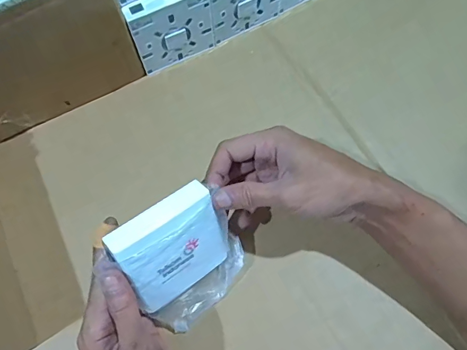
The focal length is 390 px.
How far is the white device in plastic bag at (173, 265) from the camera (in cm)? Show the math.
Opposite edges: (149, 207), (211, 308)
Real span ~ 10.1 cm
Span in the image = sqrt((211 - 149)**2 + (308 - 207)**2) = 119 px
Distance = focal length * real span / span in the image = 390 * 10.1 / 119 = 33.1 cm
